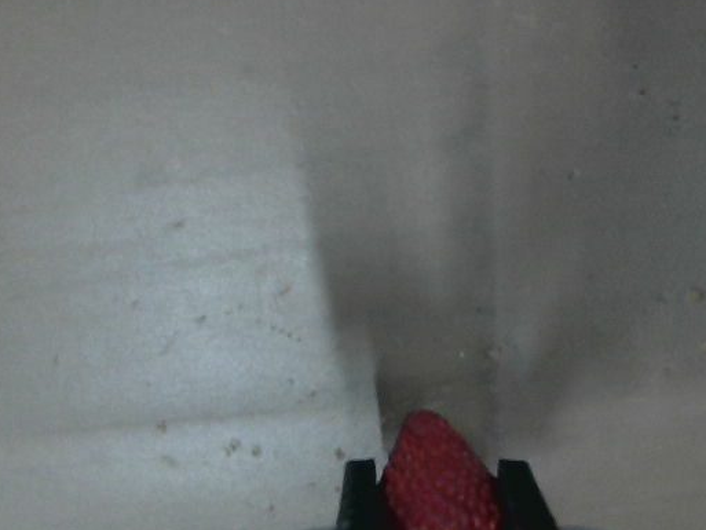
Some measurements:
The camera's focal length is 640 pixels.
Q: Find the distance between point (156, 22) and the camera.
A: 142 mm
Q: Can you tell if point (392, 22) is more than 70 mm away from the camera?
A: yes
Q: How far is point (640, 226) from me, looking through this camera?
A: 151 mm
Q: From this vantage point, how far off is point (694, 65)?
A: 140 mm
Q: depth of point (449, 335)
A: 160 mm
